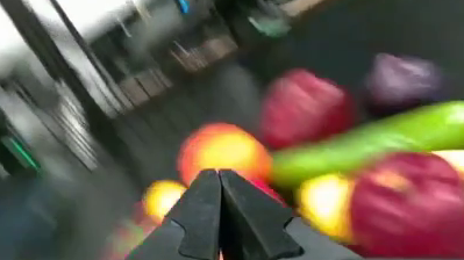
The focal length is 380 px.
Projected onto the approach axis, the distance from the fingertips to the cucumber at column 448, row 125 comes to 5.8 in.
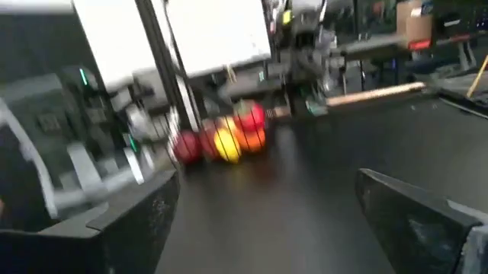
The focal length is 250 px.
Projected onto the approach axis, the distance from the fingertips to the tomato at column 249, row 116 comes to 16.4 in.
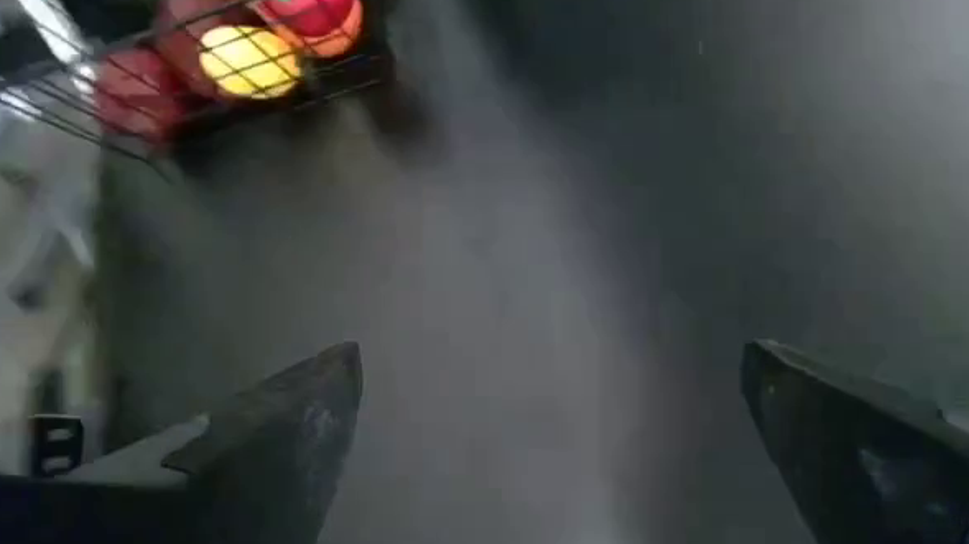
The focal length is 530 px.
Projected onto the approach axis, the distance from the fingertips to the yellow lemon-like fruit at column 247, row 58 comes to 12.6 in.
